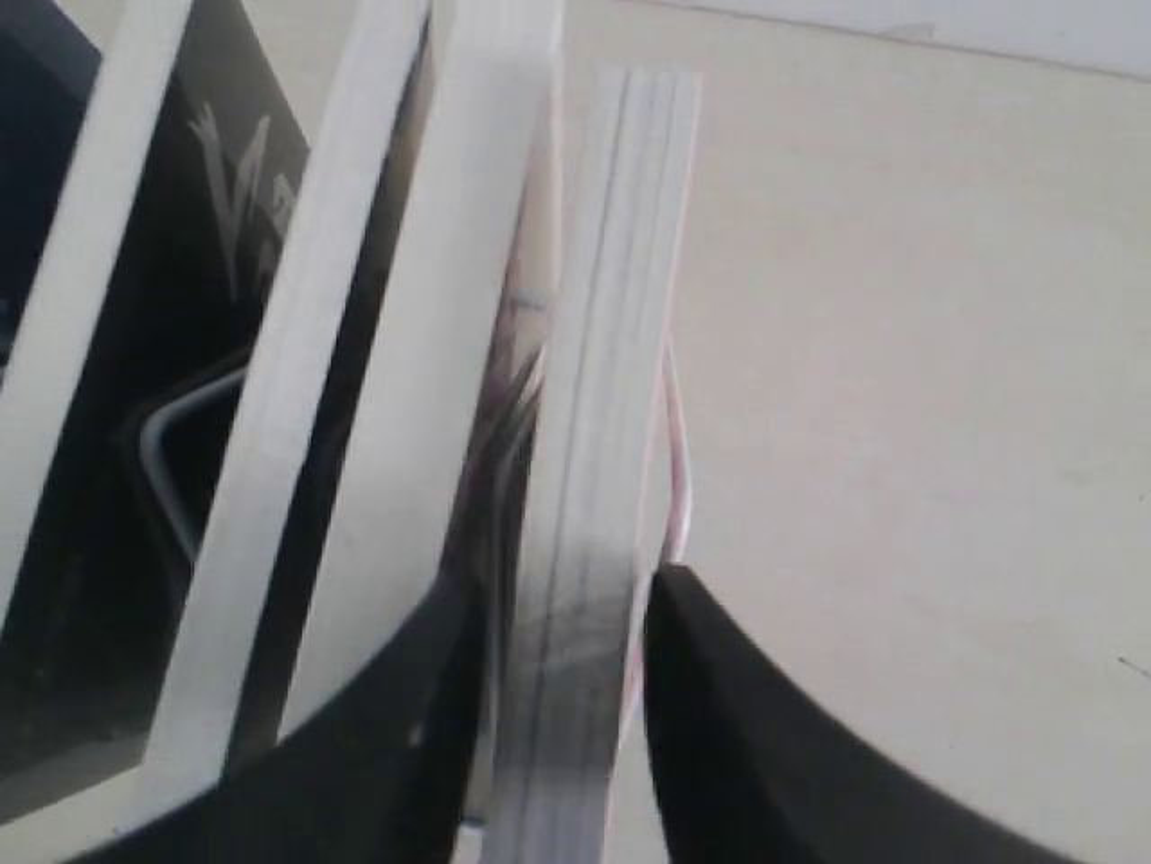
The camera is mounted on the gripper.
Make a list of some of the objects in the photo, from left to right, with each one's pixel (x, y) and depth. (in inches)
- white plastic strip: [96, 202], 5.7 in
- white plastic strip: [193, 722], 4.8 in
- white plastic strip: [407, 449], 5.1 in
- white plastic strip: [562, 704], 4.1 in

